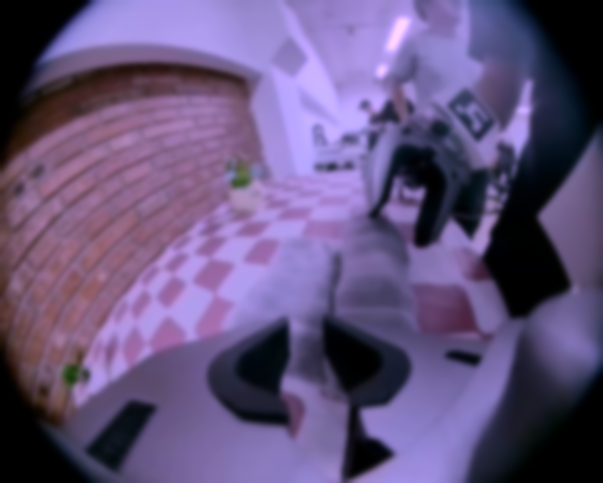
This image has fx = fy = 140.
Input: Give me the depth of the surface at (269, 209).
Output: 0.419 m
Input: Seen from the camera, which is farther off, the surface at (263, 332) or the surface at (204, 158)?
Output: the surface at (204, 158)
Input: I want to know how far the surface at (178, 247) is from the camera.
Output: 0.360 m
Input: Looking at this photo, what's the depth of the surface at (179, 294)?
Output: 0.209 m
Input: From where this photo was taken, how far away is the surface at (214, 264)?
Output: 0.260 m
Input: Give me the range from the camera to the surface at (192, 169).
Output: 0.450 m
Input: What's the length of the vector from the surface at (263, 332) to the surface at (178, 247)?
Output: 0.467 m
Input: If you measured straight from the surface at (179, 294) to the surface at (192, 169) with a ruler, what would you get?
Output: 0.517 m
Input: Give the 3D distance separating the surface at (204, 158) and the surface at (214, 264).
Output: 0.539 m
